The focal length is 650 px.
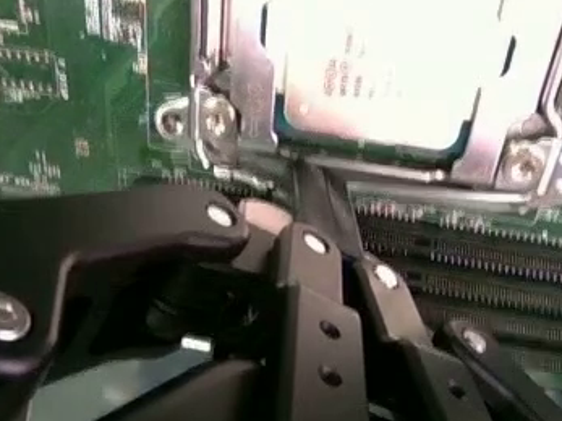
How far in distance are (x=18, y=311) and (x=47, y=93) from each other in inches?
4.06

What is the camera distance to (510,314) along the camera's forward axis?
0.167 metres

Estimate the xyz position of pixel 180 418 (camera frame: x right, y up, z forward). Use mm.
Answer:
(-12, -24, 73)

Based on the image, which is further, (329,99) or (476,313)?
(476,313)

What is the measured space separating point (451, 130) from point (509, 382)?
56 mm

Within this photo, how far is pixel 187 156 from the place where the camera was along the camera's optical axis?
0.162m

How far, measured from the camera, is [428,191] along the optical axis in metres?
0.152

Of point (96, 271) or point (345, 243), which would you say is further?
point (345, 243)

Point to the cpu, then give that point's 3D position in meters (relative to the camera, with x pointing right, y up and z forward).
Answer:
[387,33], at (0.021, 0.036, 0.131)

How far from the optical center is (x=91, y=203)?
96 millimetres

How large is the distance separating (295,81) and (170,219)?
52 mm

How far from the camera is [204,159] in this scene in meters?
0.157

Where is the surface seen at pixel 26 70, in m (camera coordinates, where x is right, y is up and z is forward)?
(-0.063, 0.035, 0.159)

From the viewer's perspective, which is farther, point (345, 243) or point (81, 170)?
point (81, 170)

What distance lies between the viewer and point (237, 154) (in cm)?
15.4

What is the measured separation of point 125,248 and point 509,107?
0.087 metres

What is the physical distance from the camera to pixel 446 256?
16.2 centimetres

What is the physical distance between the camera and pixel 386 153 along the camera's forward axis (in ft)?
0.479
